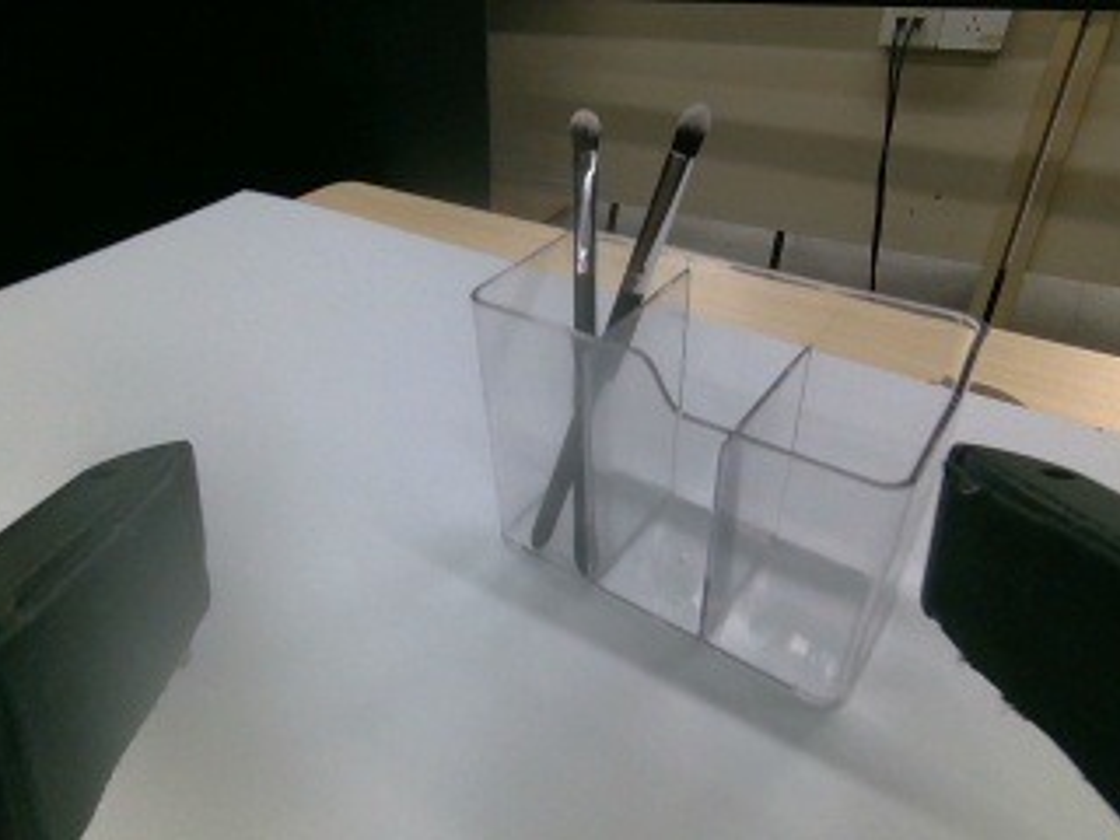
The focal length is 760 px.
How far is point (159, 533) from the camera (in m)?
0.08
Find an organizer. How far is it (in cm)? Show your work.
Position in the image: (715, 442)
Edge pixels: (483, 380), (916, 517)
Apparent size = √((916 - 483)² + (517 - 380)²) = 454 px
Actual size ≈ 12.5 cm
Depth = focal length · actual size / apparent size = 760 · 12.5 / 454 = 20.9 cm
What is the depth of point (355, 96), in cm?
111.4
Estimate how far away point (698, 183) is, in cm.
152.9
